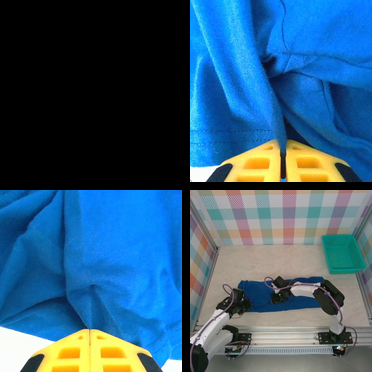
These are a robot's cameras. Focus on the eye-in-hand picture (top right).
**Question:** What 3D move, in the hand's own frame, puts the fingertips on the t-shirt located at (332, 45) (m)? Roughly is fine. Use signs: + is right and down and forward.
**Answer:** (+0.02, -0.06, -0.01)

